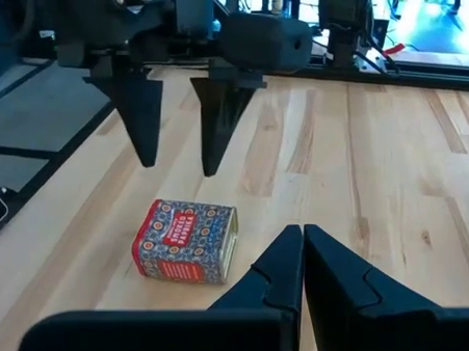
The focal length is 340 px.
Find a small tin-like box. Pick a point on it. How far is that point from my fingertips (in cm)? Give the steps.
Where the fingertips would meet: at (309, 242), depth: about 10.9 cm
Small tin-like box: at (182, 249), depth: about 29.1 cm
Ahead = object depth - fingertip depth = 29.1 - 10.9 = 18.2 cm
Right of the fingertips: about -9.2 cm
Down from the fingertips: about 3.7 cm
Straight-line distance = sqrt(ahead^2 + right^2 + down^2) = sqrt(18.2^2 + (-9.2)^2 + 3.7^2) = 20.7 cm
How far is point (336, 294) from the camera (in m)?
0.069
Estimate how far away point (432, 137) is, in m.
0.505
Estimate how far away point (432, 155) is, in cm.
47.1
